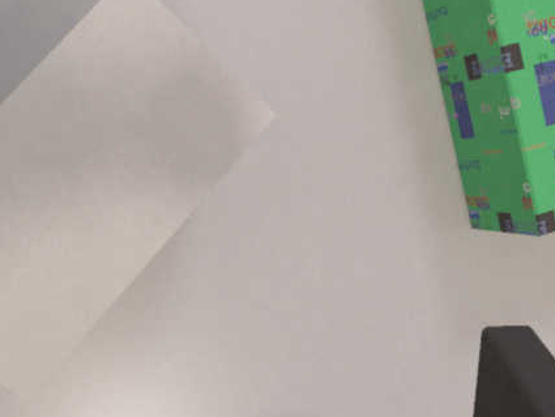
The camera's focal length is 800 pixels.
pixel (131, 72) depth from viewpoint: 7.5in.
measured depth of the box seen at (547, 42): 10.0in.
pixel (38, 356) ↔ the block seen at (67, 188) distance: 1.6in.
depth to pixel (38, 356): 7.4in.
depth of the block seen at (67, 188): 7.4in.
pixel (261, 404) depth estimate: 10.7in.
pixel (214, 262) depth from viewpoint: 10.5in.
